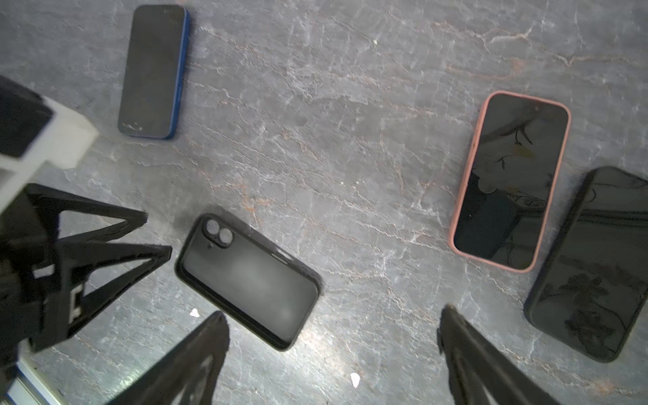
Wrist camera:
the pink case at pixel (508, 182) distance from lens ... 0.213 m.
3D distance between the point at (228, 280) and the black phone at pixel (592, 262) ... 0.343 m.
distance camera to the black phone at pixel (592, 262) ... 0.200 m.
camera depth of the point at (190, 289) ... 0.250 m.
measured distance the pink case at pixel (508, 182) to the point at (190, 289) ... 0.339 m.
direct distance the point at (309, 351)–the point at (447, 133) ... 0.248 m.
